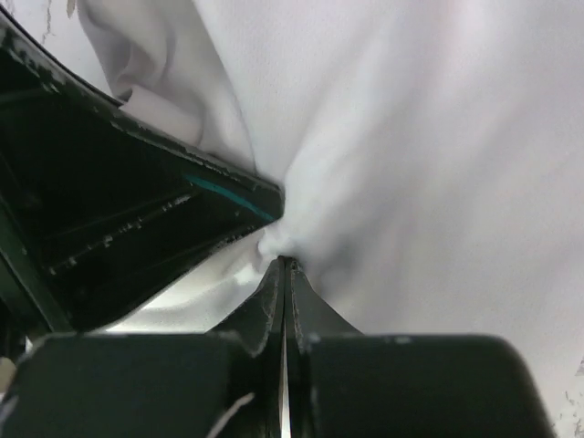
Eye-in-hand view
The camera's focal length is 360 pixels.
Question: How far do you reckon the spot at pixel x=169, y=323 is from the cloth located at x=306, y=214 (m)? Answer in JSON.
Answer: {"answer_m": 0.084}

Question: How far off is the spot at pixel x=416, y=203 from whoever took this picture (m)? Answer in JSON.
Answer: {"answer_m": 0.144}

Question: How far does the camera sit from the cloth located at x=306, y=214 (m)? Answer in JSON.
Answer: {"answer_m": 0.147}

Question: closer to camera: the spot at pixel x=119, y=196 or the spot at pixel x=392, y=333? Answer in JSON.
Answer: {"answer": "spot at pixel x=119, y=196"}

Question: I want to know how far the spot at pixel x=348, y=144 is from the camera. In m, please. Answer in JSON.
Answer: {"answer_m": 0.141}

